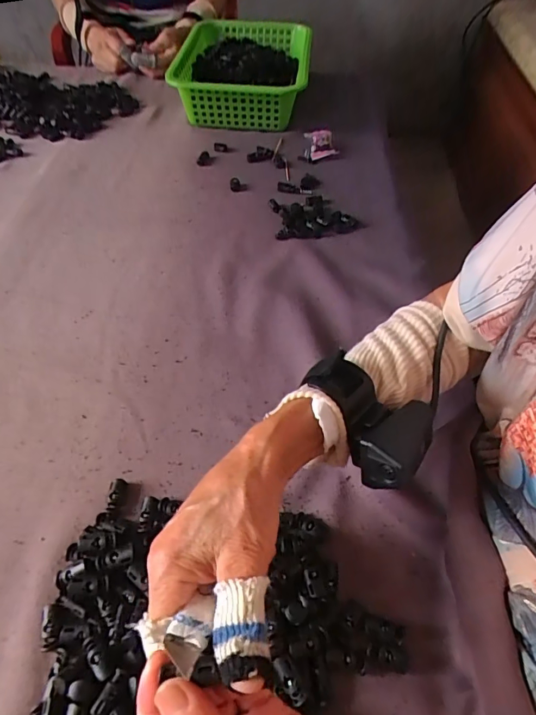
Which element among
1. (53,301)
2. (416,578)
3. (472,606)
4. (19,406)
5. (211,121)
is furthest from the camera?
(211,121)

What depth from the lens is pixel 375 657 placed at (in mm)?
280

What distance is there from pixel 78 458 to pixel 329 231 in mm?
399

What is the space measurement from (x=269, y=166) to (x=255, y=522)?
1.920 ft

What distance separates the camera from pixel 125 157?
64.2 centimetres

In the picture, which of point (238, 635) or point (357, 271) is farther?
point (357, 271)

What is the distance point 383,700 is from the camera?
0.878 feet

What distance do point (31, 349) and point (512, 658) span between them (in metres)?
0.468

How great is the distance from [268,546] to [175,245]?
1.361 feet

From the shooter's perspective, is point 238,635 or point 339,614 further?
point 339,614

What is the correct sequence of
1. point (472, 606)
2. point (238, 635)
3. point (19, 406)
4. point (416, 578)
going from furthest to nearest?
point (19, 406) > point (416, 578) > point (472, 606) > point (238, 635)

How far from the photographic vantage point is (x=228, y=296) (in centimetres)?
48.0

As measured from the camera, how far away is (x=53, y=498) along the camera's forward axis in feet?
1.130

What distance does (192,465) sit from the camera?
364mm

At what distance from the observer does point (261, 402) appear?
1.317 ft

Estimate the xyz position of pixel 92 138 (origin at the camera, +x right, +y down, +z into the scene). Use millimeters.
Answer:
(-279, -347, 670)

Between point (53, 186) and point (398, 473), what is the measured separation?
1.899ft

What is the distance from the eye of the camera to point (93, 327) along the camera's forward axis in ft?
1.483

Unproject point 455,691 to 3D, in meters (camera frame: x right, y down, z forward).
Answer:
(0.119, 0.212, 0.268)

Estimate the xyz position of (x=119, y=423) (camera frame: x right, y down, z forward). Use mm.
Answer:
(-136, 60, 386)

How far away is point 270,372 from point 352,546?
17.3cm

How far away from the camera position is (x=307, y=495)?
13.74 inches

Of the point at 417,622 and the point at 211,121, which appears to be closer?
the point at 417,622
